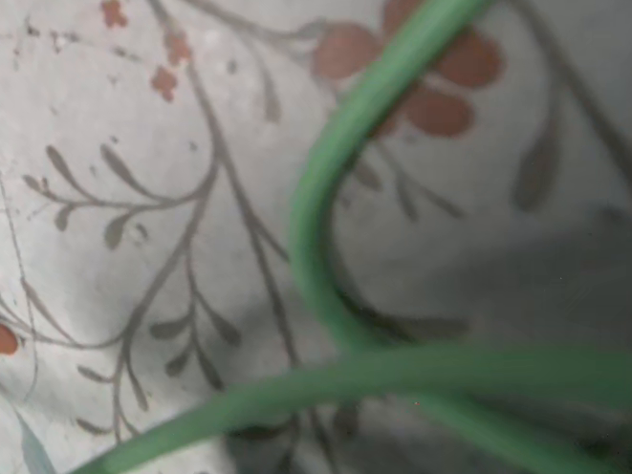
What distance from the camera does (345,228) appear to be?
7.8 centimetres

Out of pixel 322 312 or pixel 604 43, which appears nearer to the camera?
pixel 604 43

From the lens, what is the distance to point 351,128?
7.2 centimetres

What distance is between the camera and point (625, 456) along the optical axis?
7.9cm

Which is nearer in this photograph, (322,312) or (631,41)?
(631,41)

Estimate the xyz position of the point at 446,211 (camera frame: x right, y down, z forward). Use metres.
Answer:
(0.012, -0.003, 0.073)

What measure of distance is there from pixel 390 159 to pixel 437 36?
0.042 feet

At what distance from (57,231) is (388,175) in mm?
54

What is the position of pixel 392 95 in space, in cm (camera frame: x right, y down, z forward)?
(0.7, -1.3, 6.9)

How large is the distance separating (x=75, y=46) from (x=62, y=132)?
13mm

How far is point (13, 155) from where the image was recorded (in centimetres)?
9.4

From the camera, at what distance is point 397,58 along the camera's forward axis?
0.067 m

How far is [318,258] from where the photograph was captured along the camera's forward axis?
0.264 ft

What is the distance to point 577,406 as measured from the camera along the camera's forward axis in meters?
0.078

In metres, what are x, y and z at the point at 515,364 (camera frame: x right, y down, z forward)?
(0.017, 0.011, 0.075)

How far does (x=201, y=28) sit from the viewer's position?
7.3 cm

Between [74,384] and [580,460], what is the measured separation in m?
0.076

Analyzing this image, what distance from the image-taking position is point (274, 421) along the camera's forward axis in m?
0.096
